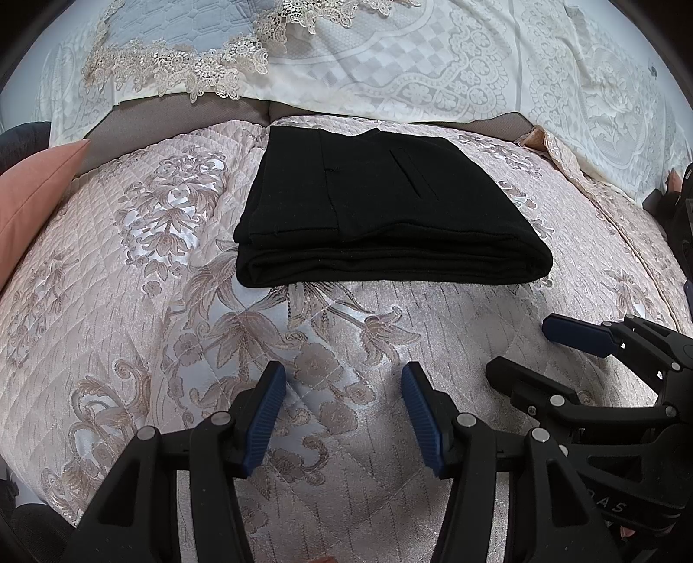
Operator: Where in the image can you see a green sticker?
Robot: This image doesn't seem to have a green sticker in it.
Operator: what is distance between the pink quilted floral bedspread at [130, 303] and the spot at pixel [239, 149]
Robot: About 28.3 centimetres.
